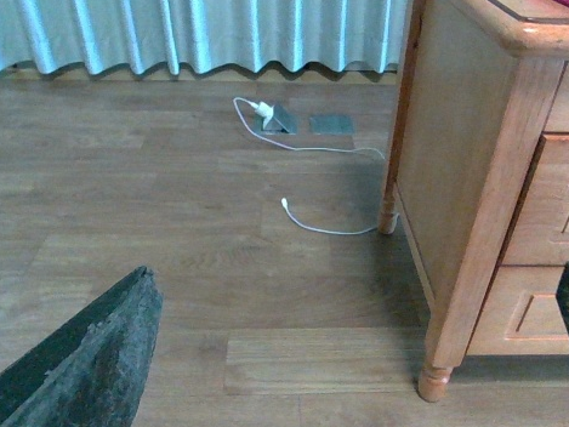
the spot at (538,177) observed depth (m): 0.422
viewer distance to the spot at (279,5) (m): 1.506
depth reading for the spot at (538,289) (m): 0.515
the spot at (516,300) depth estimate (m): 0.527
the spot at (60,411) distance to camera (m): 0.071
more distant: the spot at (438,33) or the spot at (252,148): spot at (252,148)
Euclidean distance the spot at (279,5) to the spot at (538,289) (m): 1.272
